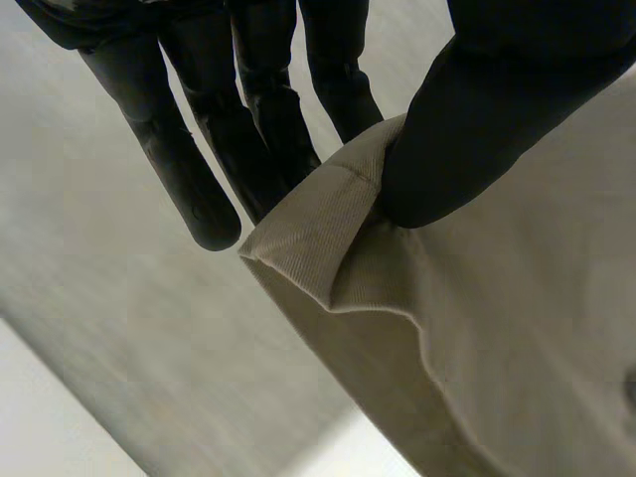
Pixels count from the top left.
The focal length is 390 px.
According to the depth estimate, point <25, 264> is 70 cm from the camera.
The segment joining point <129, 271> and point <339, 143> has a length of 48 cm.
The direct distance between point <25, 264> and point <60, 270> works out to 6 cm.
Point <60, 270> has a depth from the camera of 71 cm.
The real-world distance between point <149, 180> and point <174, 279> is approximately 19 cm.
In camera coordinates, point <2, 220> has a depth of 70 cm.
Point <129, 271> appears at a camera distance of 73 cm.
